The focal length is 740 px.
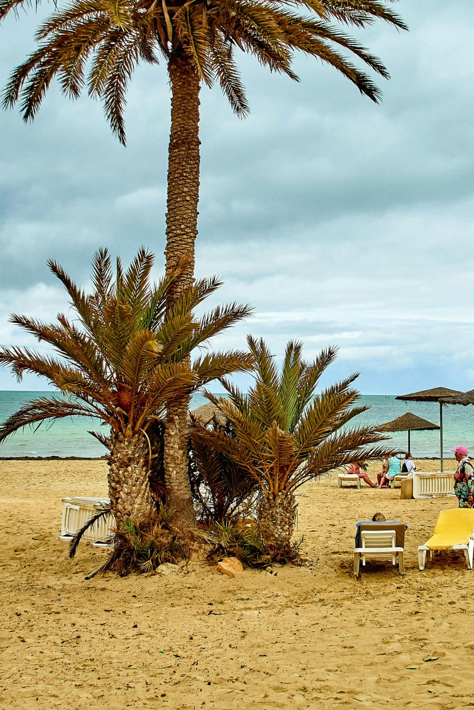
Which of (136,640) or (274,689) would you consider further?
(136,640)

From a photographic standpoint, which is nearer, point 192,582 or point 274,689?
point 274,689

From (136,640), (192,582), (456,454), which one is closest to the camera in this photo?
(136,640)

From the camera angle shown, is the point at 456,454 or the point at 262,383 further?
the point at 456,454

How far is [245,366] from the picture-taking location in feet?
33.2

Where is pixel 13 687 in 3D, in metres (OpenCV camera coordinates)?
(-1.67, 2.49, 6.10)

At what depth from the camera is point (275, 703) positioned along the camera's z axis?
5.49 meters

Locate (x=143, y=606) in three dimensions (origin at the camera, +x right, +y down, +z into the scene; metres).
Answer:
(-0.98, 2.68, 8.46)

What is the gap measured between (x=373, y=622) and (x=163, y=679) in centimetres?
224

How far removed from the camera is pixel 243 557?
987 cm

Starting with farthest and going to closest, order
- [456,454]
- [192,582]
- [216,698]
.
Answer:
[456,454]
[192,582]
[216,698]

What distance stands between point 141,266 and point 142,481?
2.99 meters

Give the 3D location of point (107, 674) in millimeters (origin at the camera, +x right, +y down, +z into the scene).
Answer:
(-1013, 2526, 6367)

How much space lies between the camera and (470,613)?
7.40 metres

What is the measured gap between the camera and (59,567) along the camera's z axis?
34.9 feet

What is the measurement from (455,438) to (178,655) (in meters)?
54.9

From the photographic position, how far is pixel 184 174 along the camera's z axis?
1048cm

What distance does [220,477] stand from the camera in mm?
11209

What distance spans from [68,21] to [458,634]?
9383mm

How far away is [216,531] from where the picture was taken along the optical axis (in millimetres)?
10336

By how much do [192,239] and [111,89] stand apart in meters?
3.26

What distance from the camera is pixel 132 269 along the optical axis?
10522 millimetres

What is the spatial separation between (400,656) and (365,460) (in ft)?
13.7
